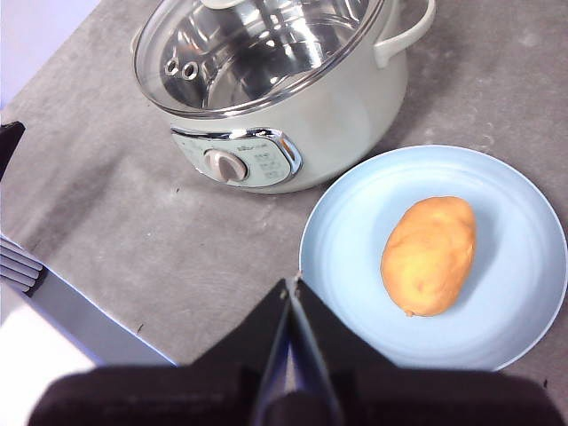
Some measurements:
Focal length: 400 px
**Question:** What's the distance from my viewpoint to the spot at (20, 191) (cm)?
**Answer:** around 58.2 centimeters

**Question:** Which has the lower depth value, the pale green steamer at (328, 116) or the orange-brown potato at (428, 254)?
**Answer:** the orange-brown potato

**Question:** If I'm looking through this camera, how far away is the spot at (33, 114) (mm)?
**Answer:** around 680 millimeters

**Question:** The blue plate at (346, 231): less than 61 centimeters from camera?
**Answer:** yep

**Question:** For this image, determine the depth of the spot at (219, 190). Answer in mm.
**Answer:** around 454 millimeters

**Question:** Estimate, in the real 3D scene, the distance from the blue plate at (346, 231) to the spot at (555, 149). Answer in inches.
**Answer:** around 7.6 inches

